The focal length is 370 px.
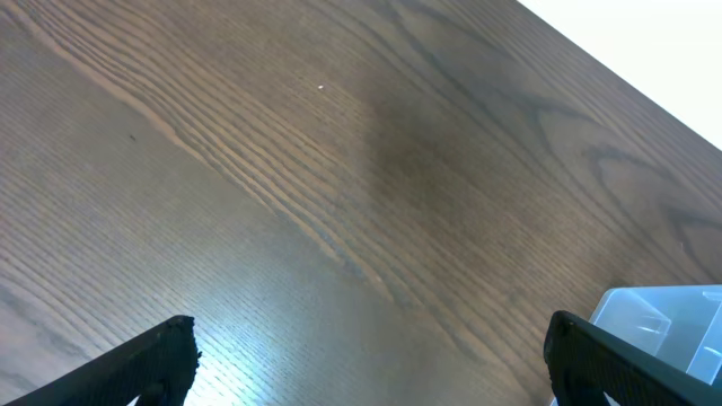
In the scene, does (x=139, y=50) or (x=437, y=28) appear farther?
(x=437, y=28)

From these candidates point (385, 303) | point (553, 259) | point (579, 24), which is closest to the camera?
point (385, 303)

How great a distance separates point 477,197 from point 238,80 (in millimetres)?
270

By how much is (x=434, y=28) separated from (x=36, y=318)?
18.47 inches

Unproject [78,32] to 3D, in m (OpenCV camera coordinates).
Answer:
(-0.272, -0.165, 0.347)

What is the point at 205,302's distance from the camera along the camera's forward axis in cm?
32.8

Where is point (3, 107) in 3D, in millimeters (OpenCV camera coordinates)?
(-323, -87, 327)

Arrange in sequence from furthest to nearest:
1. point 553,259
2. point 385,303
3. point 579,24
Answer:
point 579,24 > point 553,259 > point 385,303

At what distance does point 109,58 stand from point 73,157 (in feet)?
0.332

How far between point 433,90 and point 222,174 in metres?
0.233

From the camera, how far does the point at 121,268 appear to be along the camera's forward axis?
12.65 inches

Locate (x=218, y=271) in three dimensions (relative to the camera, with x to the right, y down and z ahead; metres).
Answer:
(-0.132, 0.061, 0.333)

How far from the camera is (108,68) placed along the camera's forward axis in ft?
1.135

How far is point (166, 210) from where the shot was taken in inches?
13.17

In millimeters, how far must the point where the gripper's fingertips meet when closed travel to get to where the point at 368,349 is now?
267

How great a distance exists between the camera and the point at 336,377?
0.334 metres

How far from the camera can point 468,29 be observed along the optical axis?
0.409m

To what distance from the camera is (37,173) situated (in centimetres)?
32.3

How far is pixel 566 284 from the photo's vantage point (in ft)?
1.249

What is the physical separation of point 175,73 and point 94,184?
0.128 meters

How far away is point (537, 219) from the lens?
38.7cm

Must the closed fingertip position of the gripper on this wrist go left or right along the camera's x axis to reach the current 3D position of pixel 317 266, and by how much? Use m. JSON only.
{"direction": "left", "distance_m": 0.042}

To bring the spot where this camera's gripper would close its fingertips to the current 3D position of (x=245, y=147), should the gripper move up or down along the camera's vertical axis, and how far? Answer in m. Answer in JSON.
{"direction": "up", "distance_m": 0.089}

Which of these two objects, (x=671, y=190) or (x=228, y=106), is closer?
(x=228, y=106)

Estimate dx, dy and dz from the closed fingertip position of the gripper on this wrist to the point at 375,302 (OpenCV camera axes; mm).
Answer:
(12, 61, 254)

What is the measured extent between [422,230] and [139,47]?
1.083 feet

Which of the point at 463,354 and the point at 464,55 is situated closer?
the point at 463,354
